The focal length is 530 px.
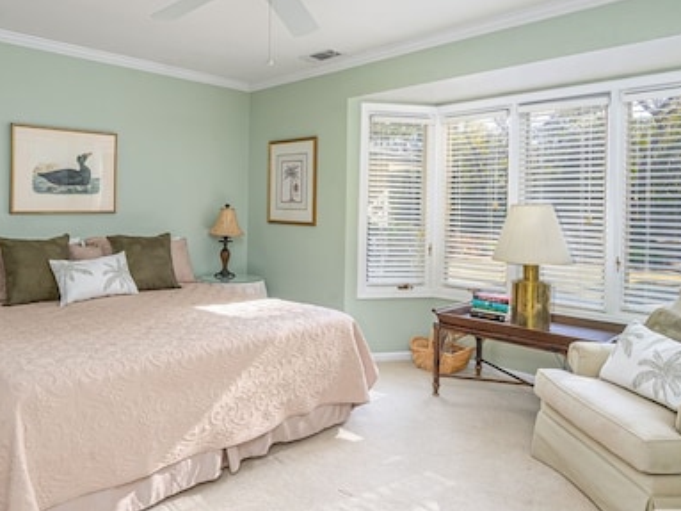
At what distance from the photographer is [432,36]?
153 inches

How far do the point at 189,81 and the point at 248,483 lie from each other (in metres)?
3.61

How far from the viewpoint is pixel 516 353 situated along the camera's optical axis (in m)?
4.43

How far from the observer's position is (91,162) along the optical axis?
13.3 feet

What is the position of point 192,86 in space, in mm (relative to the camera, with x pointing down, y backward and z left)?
(-1623, -4772, 1422)

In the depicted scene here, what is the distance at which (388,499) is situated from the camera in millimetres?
2575

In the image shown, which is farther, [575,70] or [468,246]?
[468,246]

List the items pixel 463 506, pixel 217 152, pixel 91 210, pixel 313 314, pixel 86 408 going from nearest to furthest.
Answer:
pixel 86 408 < pixel 463 506 < pixel 313 314 < pixel 91 210 < pixel 217 152

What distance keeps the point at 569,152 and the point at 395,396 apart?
2168mm

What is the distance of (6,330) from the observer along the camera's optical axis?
254 centimetres

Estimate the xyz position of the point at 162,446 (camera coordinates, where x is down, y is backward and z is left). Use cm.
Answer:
(82, -228, 78)

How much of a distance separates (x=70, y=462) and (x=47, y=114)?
289 centimetres

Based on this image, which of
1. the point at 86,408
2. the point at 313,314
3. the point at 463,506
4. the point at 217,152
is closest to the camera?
the point at 86,408

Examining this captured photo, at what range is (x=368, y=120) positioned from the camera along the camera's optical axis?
14.9 ft

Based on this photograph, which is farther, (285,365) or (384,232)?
(384,232)

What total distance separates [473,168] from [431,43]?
1.12m

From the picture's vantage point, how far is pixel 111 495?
7.06 ft

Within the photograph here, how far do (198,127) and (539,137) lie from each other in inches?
117

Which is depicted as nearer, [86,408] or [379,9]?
[86,408]

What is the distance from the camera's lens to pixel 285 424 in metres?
2.97

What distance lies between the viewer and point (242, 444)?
273cm

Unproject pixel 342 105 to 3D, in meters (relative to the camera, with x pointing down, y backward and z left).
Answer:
(-1.31, -4.53, 0.00)

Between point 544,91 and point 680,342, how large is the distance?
2100 mm
